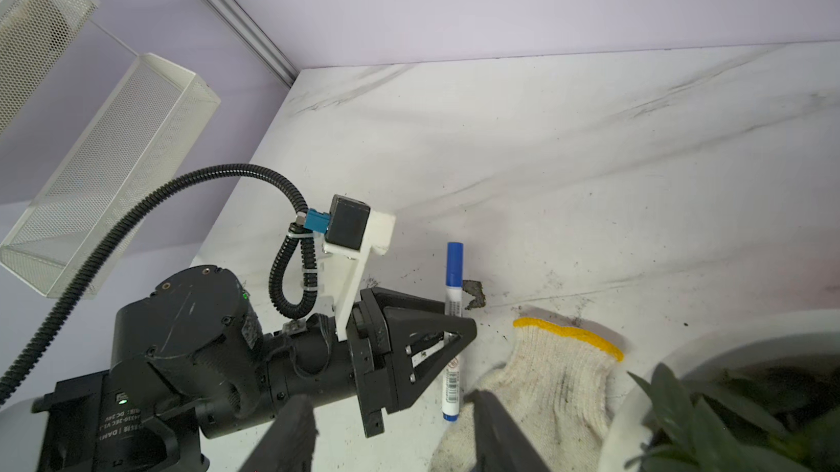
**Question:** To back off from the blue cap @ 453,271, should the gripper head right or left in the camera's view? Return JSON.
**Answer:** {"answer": "left"}

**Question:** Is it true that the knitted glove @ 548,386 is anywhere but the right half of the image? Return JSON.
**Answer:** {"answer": "no"}

